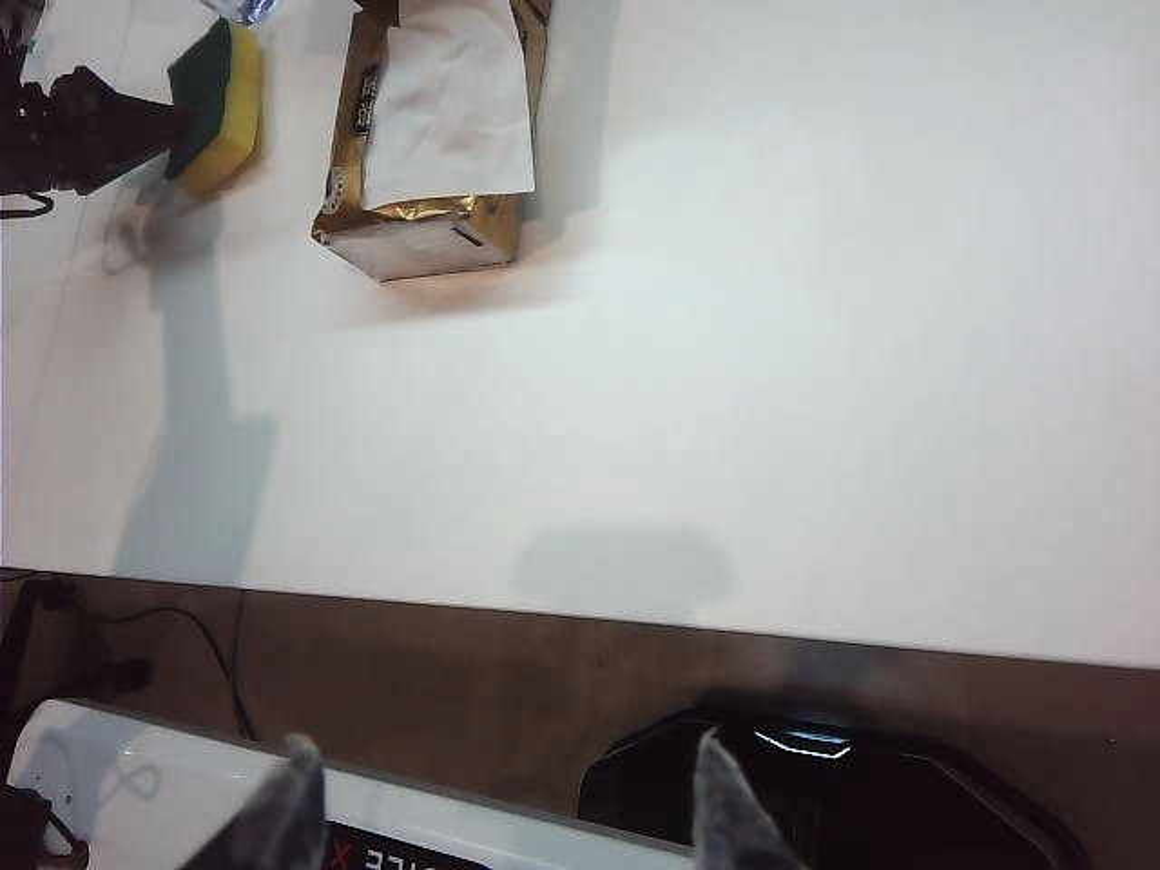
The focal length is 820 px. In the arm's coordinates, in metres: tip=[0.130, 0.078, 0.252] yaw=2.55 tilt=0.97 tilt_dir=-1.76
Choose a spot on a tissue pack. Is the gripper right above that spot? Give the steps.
Tissue pack: at (425, 145)
Where the gripper would land: (1045, 714)
Offset right in the picture ≈ -0.184 m
Offset up in the picture ≈ 0.258 m
Picture right, in the arm's axes = (cos(yaw), sin(yaw)) = (cos(2.55), sin(2.55)) = (-0.830, 0.558)
Picture up, in the arm's axes = (-sin(yaw), cos(yaw)) = (-0.558, -0.830)
Move = offset right * picture right + offset up * picture up = -0.184 * (-0.830, 0.558) + 0.258 * (-0.558, -0.830) = (0.009, -0.317) m
Goal = tip + move = (0.130, 0.078) + (0.009, -0.317) = (0.139, -0.239) m
Length of the move = sqrt(0.009^2 + (-0.317)^2) = 0.317 m
Lined up (within 0.02 m)? 0.317 >= 0.02, so no
